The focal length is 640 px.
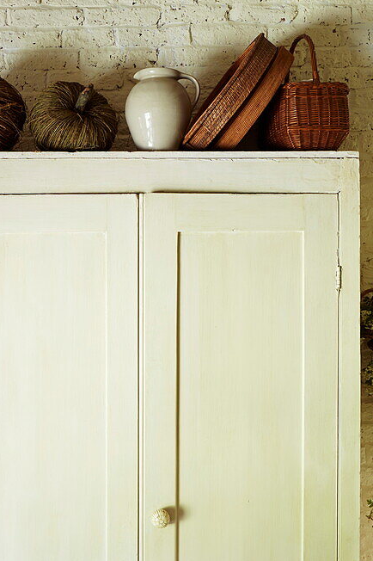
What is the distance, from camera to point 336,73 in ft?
6.69

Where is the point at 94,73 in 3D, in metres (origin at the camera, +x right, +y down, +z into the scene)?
(-0.29, -0.64, 2.00)

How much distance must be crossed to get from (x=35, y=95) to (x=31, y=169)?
507 mm

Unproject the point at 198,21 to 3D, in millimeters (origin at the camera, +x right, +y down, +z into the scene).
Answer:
(35, -799, 2011)

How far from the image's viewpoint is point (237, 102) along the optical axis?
162cm

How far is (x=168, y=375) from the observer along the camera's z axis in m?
1.57

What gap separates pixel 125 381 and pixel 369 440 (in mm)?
878

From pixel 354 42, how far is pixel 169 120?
77cm

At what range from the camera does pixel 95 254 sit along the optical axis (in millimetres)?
1578

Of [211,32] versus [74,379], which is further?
[211,32]

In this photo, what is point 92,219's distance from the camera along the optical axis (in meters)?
1.58

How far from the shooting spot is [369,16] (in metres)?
2.05

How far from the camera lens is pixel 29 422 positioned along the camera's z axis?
1570mm

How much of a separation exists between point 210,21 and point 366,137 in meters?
0.61

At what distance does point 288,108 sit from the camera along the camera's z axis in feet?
5.40

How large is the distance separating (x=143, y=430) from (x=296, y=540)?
1.55ft

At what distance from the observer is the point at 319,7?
2.03 meters

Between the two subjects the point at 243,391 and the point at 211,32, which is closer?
the point at 243,391

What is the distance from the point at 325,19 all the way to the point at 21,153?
42.3 inches

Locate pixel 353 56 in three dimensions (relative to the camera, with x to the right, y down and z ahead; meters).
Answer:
(0.52, -0.70, 2.04)
